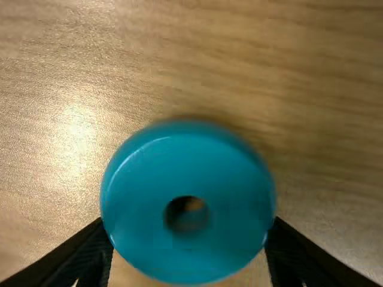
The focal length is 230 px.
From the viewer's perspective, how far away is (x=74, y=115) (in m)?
0.089

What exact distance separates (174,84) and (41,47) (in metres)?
0.050

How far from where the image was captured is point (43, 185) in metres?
0.097

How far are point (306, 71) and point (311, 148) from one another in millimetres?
29

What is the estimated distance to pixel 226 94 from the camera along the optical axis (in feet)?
0.283

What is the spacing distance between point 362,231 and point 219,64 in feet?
0.306

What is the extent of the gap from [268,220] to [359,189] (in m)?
0.047

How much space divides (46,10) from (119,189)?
6.8 centimetres

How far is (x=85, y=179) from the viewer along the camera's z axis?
96mm

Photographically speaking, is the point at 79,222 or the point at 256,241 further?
the point at 79,222

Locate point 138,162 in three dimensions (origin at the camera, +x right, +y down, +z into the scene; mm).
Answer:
(-15, 6, 73)

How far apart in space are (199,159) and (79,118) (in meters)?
0.051

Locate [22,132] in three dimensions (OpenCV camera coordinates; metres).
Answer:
(-0.066, -0.005, 0.091)

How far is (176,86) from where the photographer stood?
8.6cm

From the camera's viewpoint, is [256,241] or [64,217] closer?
[256,241]

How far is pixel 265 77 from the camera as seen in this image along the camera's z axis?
0.084 m

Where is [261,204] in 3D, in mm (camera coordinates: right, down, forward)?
(24, 20, 75)

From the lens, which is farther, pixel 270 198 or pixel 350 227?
pixel 350 227

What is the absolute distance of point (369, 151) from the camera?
0.090 metres

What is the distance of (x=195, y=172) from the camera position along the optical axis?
7.3 cm

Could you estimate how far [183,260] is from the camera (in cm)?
8.1
